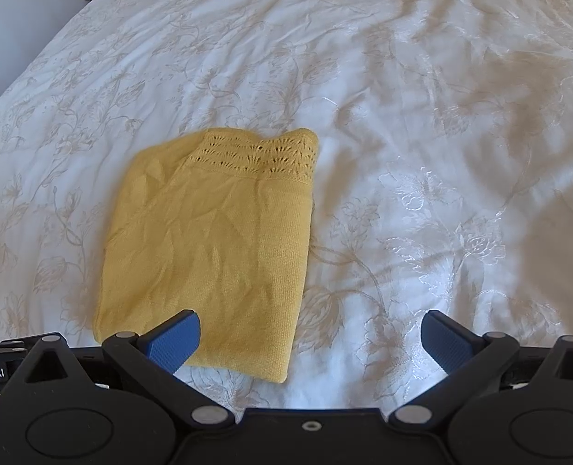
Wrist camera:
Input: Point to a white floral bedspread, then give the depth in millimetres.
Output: (448, 116), 353 millimeters
